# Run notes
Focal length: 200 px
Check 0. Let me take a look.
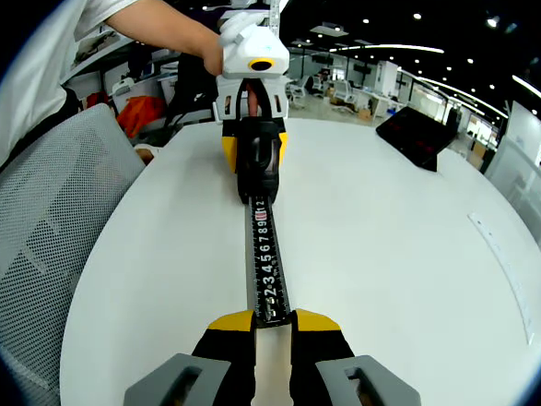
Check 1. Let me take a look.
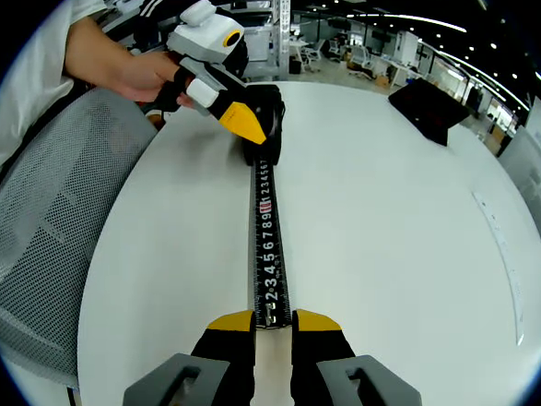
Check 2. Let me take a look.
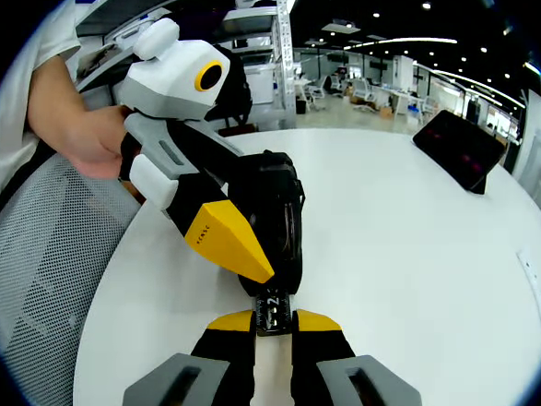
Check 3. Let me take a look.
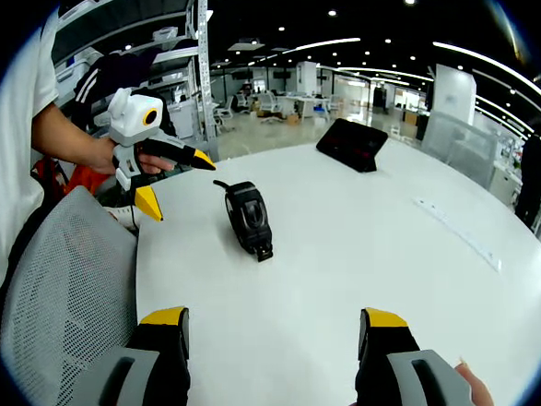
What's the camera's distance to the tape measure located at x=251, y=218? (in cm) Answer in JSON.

{"answer_cm": 25.7}

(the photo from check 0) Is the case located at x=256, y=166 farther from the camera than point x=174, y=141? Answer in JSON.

{"answer": false}

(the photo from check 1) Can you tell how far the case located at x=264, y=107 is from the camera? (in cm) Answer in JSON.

{"answer_cm": 19.6}

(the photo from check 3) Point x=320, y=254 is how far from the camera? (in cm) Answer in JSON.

{"answer_cm": 26.7}

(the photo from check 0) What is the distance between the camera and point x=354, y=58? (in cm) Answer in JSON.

{"answer_cm": 405.7}

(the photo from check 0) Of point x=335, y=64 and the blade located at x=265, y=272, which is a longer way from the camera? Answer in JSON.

{"answer": "point x=335, y=64"}

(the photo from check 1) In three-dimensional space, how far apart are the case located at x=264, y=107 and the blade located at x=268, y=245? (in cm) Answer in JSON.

{"answer_cm": 14.7}

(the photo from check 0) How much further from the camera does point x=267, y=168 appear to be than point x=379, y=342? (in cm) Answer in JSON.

{"answer_cm": 9.4}

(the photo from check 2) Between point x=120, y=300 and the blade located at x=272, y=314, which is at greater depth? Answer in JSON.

{"answer": "point x=120, y=300"}

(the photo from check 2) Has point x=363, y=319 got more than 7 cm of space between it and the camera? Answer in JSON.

{"answer": true}

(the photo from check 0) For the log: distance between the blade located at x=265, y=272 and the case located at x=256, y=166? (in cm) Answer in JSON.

{"answer_cm": 10.4}

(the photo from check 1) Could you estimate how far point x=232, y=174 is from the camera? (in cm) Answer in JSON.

{"answer_cm": 22.2}

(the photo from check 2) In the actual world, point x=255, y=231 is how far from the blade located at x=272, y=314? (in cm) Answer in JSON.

{"answer_cm": 5.5}

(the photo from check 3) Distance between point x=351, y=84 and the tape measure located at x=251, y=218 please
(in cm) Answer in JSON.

{"answer_cm": 612.4}

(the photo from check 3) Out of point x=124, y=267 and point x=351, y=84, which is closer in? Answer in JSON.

{"answer": "point x=124, y=267"}

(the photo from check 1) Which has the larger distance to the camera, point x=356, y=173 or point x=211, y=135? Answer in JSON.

{"answer": "point x=211, y=135"}

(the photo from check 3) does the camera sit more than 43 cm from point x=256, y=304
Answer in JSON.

{"answer": false}

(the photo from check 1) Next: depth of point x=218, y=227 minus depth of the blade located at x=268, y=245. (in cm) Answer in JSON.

{"answer_cm": 3.9}

